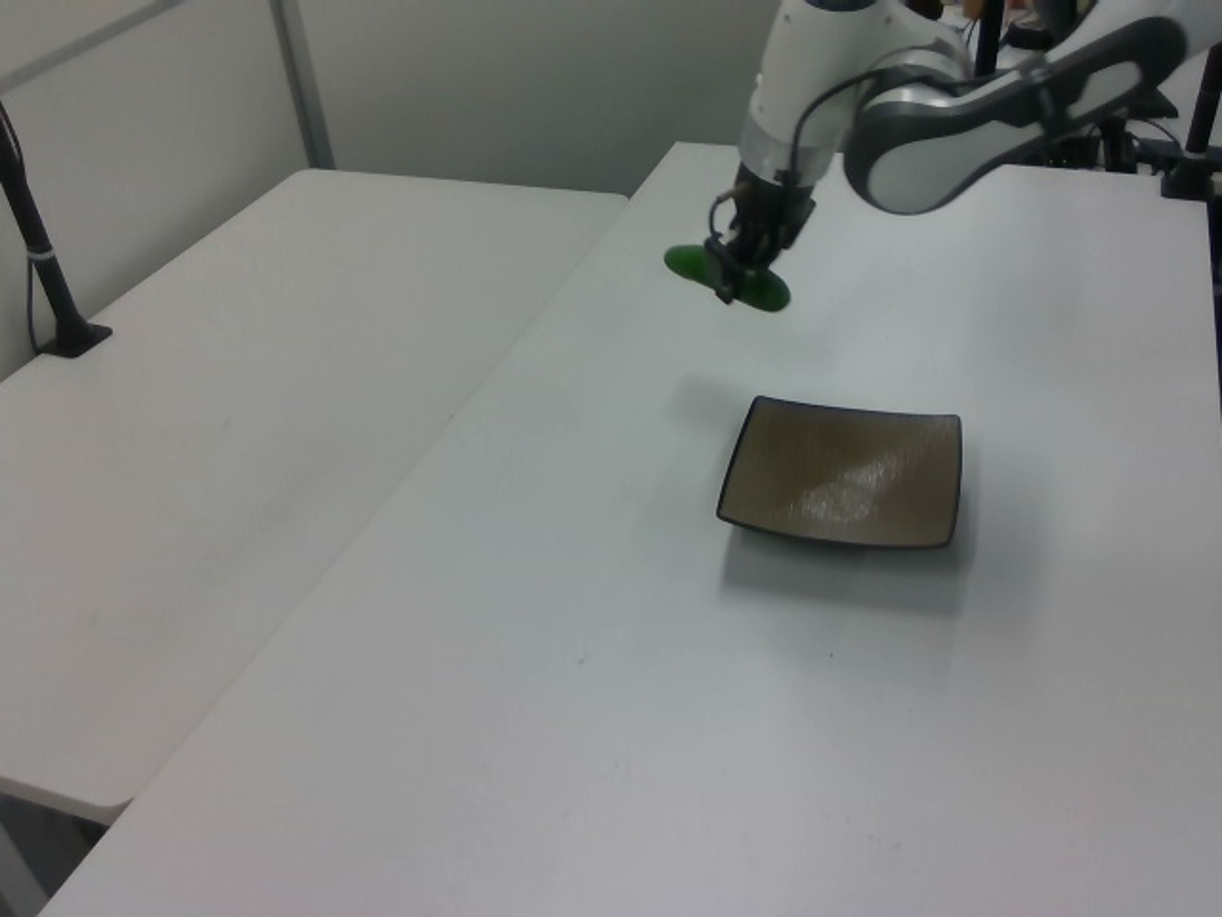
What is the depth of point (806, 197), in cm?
109.4
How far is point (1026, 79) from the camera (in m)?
0.870
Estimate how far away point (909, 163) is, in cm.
91.3
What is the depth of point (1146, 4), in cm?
83.4
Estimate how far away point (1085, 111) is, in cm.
87.8
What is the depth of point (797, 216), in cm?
110.9
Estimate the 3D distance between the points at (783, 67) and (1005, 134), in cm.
19.2
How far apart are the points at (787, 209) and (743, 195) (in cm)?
4.4
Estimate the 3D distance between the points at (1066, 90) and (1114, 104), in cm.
4.2
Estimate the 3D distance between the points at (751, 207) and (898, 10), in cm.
22.3
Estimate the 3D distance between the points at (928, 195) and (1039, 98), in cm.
10.8
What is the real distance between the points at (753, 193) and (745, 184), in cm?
1.2
